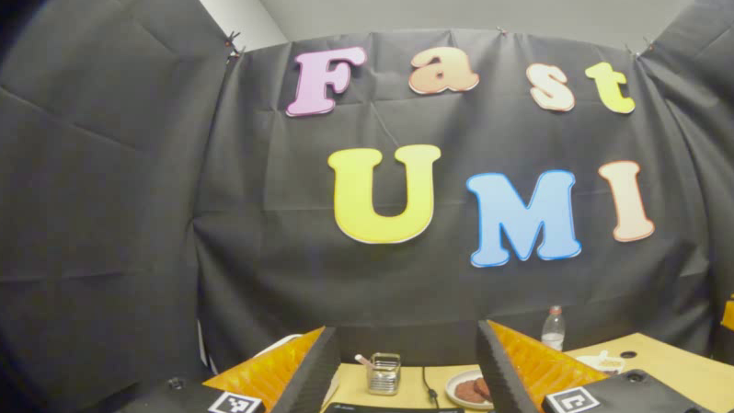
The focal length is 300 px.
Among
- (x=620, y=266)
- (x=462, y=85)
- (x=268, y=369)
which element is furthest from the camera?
(x=462, y=85)

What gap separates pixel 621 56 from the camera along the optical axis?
0.870 metres

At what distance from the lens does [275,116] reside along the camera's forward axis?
107.0 centimetres

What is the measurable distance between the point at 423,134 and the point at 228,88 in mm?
913

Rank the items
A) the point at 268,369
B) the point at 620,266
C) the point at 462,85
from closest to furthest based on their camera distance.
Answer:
the point at 268,369
the point at 620,266
the point at 462,85

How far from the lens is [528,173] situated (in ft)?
2.840

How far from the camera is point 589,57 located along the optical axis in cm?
91.1

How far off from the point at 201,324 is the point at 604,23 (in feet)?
12.141

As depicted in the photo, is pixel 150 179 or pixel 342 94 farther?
pixel 342 94

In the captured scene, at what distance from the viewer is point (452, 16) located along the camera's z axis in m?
2.096

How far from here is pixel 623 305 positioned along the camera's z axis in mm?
671

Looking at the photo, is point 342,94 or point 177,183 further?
point 342,94

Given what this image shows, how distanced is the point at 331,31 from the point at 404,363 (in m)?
3.167

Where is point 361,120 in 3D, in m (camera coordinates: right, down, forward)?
(-0.023, -0.344, 1.006)

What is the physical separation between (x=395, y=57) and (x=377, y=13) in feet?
5.911

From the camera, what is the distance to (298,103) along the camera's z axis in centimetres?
107.7

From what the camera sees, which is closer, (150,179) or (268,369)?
(268,369)

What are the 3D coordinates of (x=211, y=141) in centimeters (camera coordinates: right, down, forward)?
(-64.6, -29.5, 105.9)

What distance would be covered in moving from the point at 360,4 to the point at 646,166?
2694 mm

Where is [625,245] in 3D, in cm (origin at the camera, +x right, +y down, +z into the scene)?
(89.9, 16.5, 72.6)

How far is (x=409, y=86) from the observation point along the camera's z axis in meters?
1.018

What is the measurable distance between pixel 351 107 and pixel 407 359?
101.2cm

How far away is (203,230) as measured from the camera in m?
0.965
